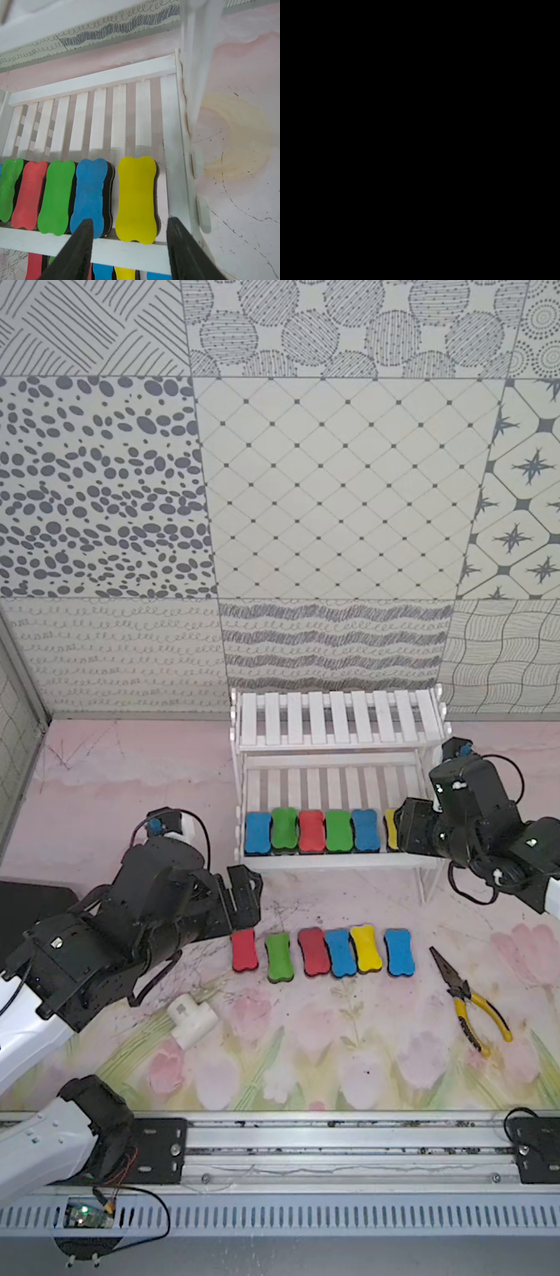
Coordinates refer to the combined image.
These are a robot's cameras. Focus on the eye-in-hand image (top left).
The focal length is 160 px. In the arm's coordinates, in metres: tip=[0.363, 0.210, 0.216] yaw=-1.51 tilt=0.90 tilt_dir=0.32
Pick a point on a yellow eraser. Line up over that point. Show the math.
Yellow eraser: at (136, 194)
Where the gripper would land: (145, 221)
Error right in the picture ≈ -0.008 m
Error up in the picture ≈ 0.021 m
Picture right, in the arm's axes = (cos(yaw), sin(yaw)) = (cos(-1.51), sin(-1.51)) = (0.061, -0.998)
Picture up, in the arm's axes = (-sin(yaw), cos(yaw)) = (0.998, 0.061)
Move = error right * picture right + error up * picture up = -0.008 * (0.061, -0.998) + 0.021 * (0.998, 0.061) = (0.020, 0.009) m
Target = tip + move = (0.363, 0.210) + (0.020, 0.009) = (0.383, 0.219) m
Distance to move = sqrt(0.020^2 + 0.009^2) = 0.022 m
Lined up to begin with (within 0.02 m)? 0.022 >= 0.02, so no
